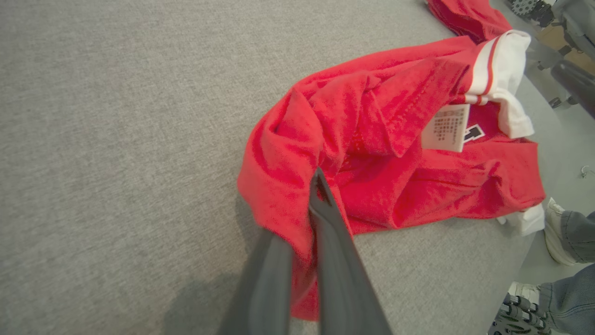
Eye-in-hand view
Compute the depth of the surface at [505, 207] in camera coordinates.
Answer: 15.2 cm
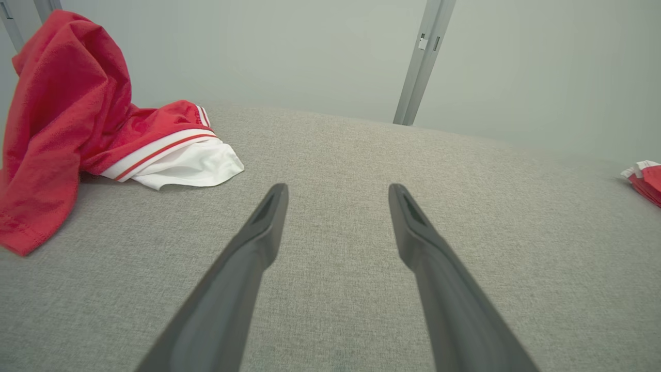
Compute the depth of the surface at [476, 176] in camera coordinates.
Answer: 33.3 cm
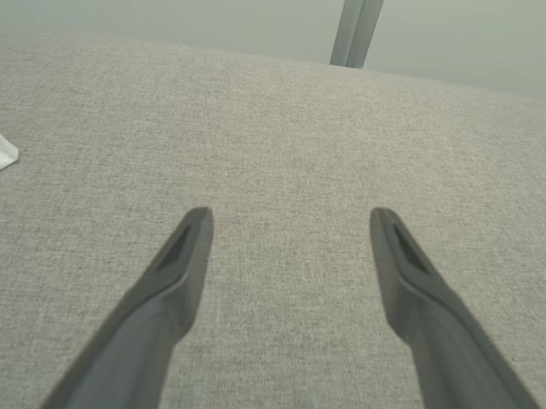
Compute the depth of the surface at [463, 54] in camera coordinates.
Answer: 73.2 cm
